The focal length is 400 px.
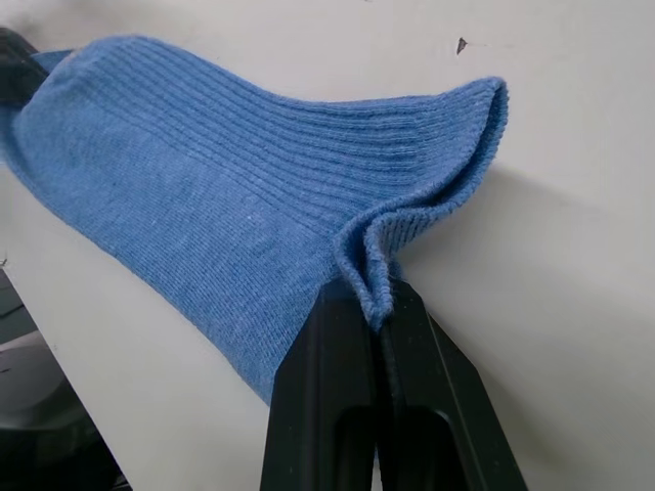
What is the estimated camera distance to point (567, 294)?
0.087 metres

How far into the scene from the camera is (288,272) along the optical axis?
0.101m

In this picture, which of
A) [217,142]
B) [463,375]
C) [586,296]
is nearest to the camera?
[463,375]

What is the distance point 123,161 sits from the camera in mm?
140

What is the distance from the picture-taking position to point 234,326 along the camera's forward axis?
0.102m

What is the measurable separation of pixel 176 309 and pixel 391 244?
6.9 centimetres

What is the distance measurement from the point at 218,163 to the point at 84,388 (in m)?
0.083

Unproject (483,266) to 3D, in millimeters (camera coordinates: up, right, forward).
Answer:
(-5, 36, 91)

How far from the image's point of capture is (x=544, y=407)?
82 mm

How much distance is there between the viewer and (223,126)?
0.428ft

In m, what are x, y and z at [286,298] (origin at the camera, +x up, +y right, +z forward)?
(-0.013, -0.010, 0.098)

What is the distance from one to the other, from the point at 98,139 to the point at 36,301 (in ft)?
0.206

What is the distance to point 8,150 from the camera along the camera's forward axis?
0.508 ft

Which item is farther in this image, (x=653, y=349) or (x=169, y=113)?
(x=169, y=113)

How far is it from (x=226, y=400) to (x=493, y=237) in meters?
0.079

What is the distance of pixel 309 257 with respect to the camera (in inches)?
3.95

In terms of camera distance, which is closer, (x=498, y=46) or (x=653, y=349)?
(x=653, y=349)

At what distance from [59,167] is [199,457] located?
11.8 centimetres

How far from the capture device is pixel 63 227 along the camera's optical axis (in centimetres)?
15.0

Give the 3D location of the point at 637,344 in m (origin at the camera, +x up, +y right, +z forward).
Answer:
(-0.021, 0.064, 0.081)

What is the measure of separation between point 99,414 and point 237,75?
0.123 metres

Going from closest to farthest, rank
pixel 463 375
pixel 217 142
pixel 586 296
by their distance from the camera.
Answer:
pixel 463 375 → pixel 586 296 → pixel 217 142

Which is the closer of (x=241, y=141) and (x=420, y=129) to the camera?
(x=420, y=129)
